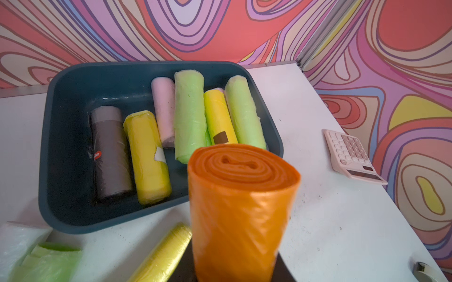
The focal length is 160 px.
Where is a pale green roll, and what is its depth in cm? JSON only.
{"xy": [190, 125], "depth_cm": 25.2}
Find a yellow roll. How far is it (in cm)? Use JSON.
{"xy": [151, 173], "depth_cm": 24.4}
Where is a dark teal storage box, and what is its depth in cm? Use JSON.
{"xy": [88, 86], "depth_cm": 27.9}
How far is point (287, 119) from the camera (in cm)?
44.1
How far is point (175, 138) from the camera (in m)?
0.256
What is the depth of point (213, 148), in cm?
7.1
